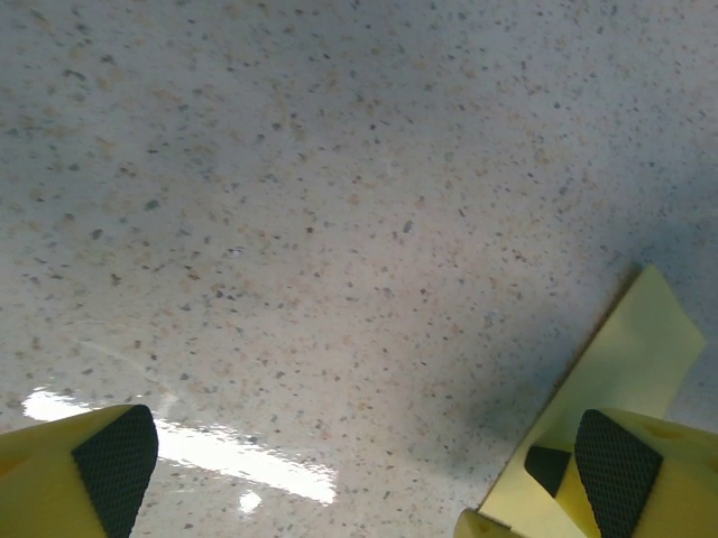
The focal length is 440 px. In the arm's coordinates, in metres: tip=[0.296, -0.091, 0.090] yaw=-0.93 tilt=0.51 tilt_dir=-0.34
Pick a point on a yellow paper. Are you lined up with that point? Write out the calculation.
Yellow paper: pixel (640, 358)
Going straight down, the gripper lands at: (276, 321)
Error right in the picture ≈ 0.214 m
Error up in the picture ≈ -0.051 m
Picture right, in the arm's axes = (cos(yaw), sin(yaw)) = (cos(-0.93), sin(-0.93)) = (0.598, -0.802)
Picture up, in the arm's axes = (-sin(yaw), cos(yaw)) = (0.802, 0.598)
Move = error right · picture right + error up · picture up = 0.214 · (0.598, -0.802) + (-0.051) · (0.802, 0.598) = (0.087, -0.202) m
New position = tip + move = (0.296, -0.091) + (0.087, -0.202) = (0.383, -0.293) m
Length of the move = √(0.087² + (-0.202)²) = 0.220 m
Lined up (within 0.02 m)? 0.220 ≥ 0.02, so no
